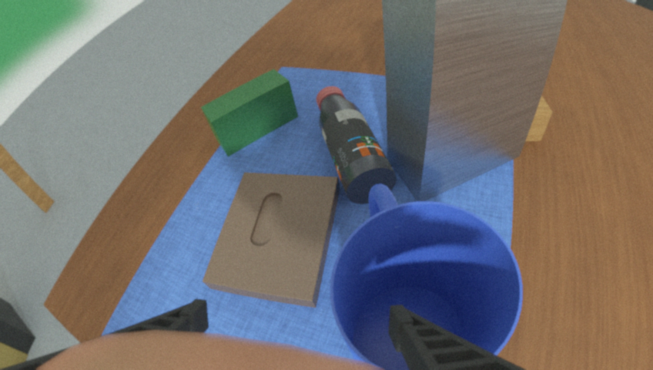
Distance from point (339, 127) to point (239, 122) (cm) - 11.0 centimetres
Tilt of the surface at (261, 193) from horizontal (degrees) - 1 degree
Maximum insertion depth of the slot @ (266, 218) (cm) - 0.4 centimetres
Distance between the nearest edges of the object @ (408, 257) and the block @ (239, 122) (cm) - 17.7 centimetres
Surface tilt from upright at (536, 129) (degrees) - 0 degrees
